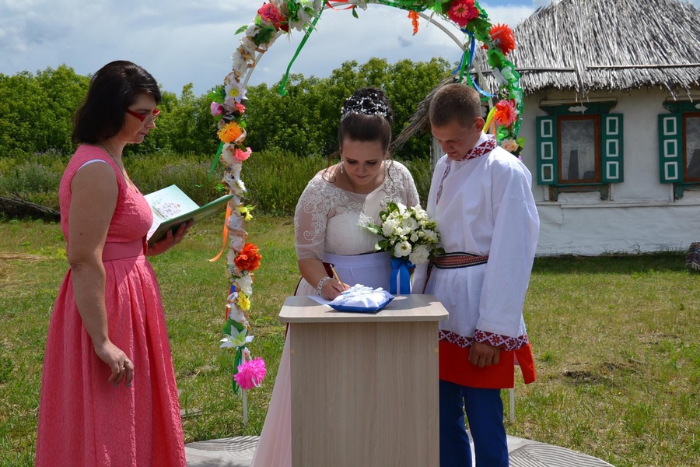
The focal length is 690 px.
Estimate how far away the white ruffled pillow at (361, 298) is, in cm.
270.9
